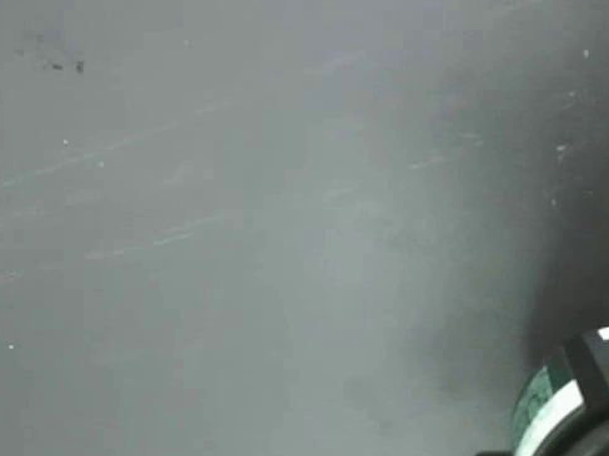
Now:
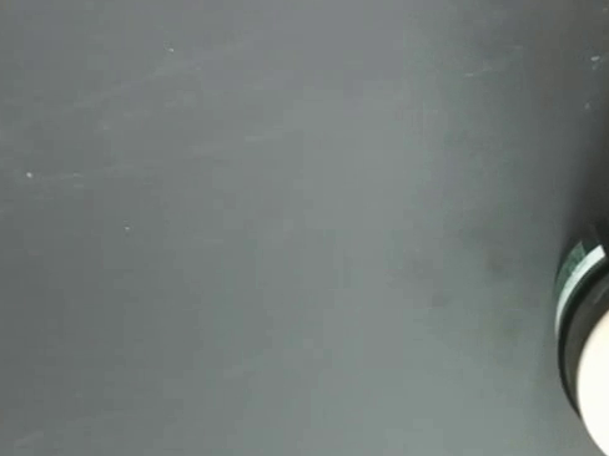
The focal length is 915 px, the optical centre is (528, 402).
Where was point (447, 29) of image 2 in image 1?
[390, 116]
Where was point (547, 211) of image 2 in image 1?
[509, 321]
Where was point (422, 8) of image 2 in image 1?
[360, 92]
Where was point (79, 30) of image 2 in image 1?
out of view
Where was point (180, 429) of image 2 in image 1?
out of view
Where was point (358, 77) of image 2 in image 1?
[287, 171]
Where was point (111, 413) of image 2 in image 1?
out of view
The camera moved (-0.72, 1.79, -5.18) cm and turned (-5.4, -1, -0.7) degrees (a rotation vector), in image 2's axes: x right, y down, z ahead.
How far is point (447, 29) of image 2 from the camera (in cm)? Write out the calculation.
Match in image 1: (390, 116)
Lens distortion: small
Without the rotation = (390, 116) rotated by (5.4, 1, 0.7) degrees = (406, 17)
Parallax in x = 406 - 447 = -41 px
Pixels from centre = 406 - 528 = -122 px
Depth = (focal length * move right - pixels from centre * move ahead) / parallax = (915 * (-0.72) - (-122) * (-5.18)) / (-41) = (-658.8 - 631.96) / (-41) = -1290.76 / (-41) = 31.5 cm
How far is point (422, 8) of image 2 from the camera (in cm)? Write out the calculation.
Match in image 1: (360, 92)
Lens distortion: small
Without the rotation = (360, 92) rotated by (5.4, 1, 0.7) degrees = (375, -9)
Parallax in x = 375 - 422 = -47 px
Pixels from centre = 375 - 528 = -153 px
Depth = (focal length * move right - pixels from centre * move ahead) / parallax = (915 * (-0.72) - (-153) * (-5.18)) / (-47) = (-658.8 - 792.54) / (-47) = -1451.34 / (-47) = 30.9 cm
